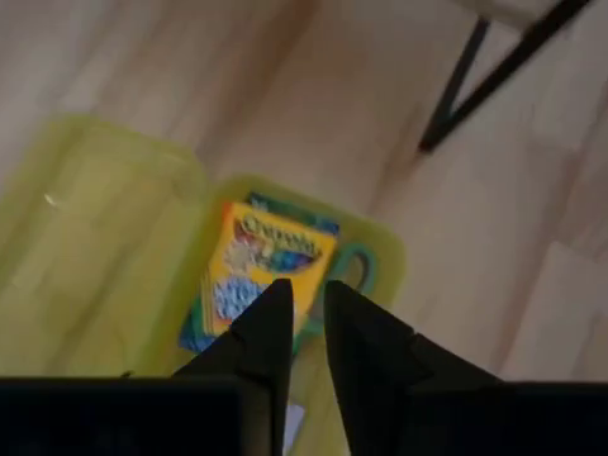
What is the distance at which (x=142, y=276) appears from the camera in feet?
0.93

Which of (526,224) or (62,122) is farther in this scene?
(526,224)

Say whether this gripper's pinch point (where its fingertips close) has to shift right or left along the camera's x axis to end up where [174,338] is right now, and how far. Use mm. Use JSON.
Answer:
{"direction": "left", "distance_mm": 92}

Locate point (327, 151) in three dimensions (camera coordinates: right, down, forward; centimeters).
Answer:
(1.8, -6.0, 32.3)

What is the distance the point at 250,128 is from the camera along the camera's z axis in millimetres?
320

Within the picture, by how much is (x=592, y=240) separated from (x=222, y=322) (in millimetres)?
289

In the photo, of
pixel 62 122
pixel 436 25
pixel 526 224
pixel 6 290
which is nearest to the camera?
pixel 6 290

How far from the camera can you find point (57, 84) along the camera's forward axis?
309mm

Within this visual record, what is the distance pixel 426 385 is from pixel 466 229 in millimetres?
286

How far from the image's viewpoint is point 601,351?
0.31 meters

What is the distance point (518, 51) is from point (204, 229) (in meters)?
0.22

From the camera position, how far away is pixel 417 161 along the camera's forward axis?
0.33 m

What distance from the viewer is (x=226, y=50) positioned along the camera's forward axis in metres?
0.33

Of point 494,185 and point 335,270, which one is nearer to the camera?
point 335,270

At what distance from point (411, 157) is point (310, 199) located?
0.288ft

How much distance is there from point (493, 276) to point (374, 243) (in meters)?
0.09

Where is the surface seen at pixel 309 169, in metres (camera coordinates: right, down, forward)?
(0.004, -0.045, 0.318)

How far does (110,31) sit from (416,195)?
280 millimetres

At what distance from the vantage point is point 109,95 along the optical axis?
31.3 centimetres

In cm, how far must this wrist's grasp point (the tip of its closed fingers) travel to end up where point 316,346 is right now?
19.0

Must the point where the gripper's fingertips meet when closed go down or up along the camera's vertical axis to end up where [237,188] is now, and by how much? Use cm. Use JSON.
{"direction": "up", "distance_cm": 5.0}

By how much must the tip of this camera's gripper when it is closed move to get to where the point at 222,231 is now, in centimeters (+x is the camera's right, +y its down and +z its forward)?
(-5.6, -1.8, 15.5)

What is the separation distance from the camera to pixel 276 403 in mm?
67

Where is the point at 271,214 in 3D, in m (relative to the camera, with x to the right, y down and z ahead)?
(-0.022, -0.009, 0.267)

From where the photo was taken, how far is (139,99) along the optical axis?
1.033ft

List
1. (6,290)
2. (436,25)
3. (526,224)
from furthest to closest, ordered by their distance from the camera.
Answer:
(436,25) → (526,224) → (6,290)
